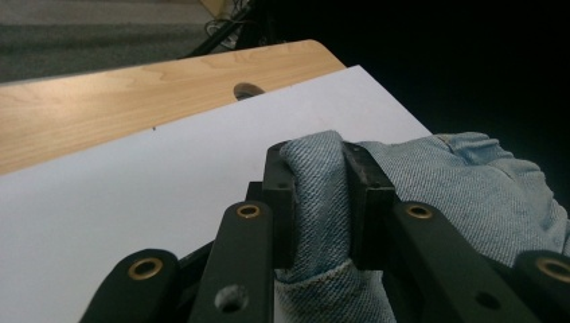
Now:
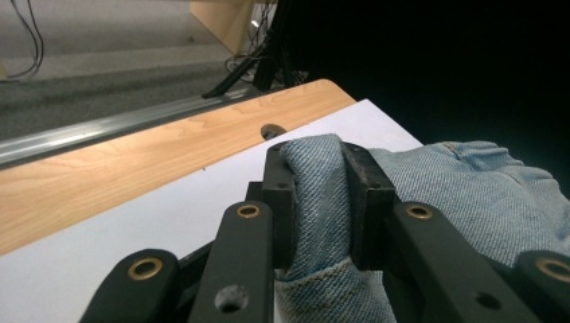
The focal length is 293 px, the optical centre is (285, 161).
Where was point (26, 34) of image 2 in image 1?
out of view
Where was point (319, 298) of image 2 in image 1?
moved
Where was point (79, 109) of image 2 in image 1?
[32, 63]
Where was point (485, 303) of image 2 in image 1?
on the gripper
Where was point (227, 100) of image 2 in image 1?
hidden
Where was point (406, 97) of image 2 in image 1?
[396, 73]
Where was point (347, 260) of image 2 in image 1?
moved
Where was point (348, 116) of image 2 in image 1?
[337, 82]
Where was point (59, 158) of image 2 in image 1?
out of view
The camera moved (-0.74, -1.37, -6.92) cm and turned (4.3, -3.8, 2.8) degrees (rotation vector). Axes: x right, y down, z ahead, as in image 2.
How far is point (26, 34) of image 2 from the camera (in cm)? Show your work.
Same point in image 1: out of view, so can't triangulate
Depth by eye ≈ 137.4 cm
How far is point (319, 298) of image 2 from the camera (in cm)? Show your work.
Same point in image 1: it moved, so can't triangulate
Depth by eye ≈ 8.2 cm
